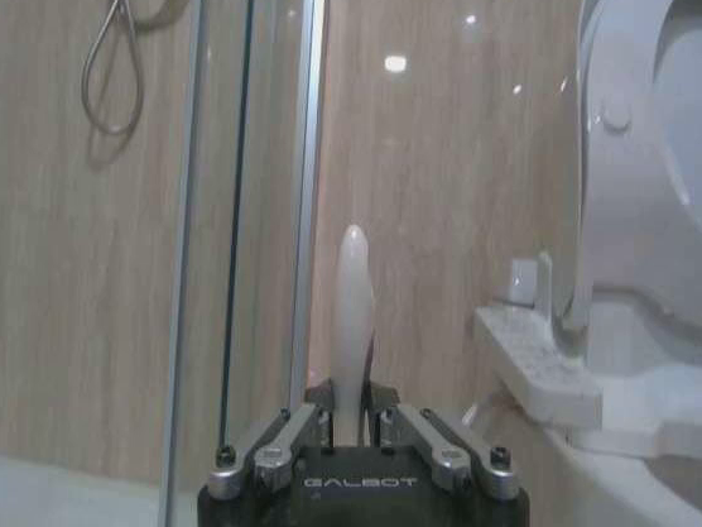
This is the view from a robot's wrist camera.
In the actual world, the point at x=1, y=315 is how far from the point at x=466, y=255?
42 in

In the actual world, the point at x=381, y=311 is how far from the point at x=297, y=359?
8 in

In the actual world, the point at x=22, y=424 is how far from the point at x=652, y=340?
48 in

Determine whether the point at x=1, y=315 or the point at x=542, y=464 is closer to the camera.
the point at x=542, y=464

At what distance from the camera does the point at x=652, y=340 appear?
21 in

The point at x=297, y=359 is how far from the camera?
34 in

